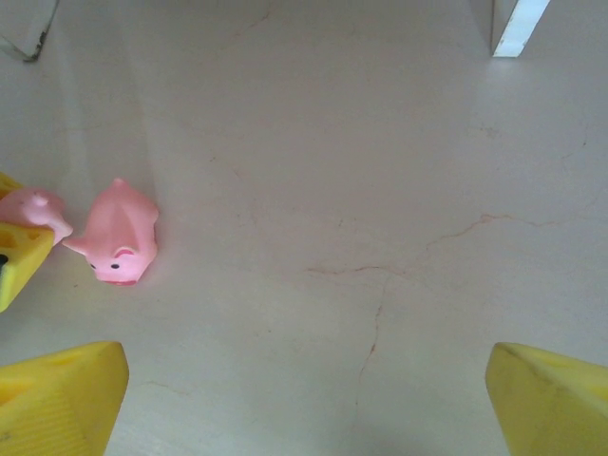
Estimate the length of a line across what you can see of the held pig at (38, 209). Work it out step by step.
Physical span ~ 1.8 cm
Endpoints: (31, 225), (47, 192)
Span in the image = sqrt((47 - 31)**2 + (225 - 192)**2) = 37 px
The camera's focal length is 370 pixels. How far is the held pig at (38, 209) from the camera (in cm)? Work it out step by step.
Distance from the camera = focal length * physical span / span in the image = 370 * 1.8 / 37 = 18.0 cm
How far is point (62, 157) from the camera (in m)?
0.21
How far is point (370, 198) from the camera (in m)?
0.18
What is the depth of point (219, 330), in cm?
17.3
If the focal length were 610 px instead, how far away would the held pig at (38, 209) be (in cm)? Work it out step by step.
Distance from the camera = focal length * physical span / span in the image = 610 * 1.8 / 37 = 29.7 cm
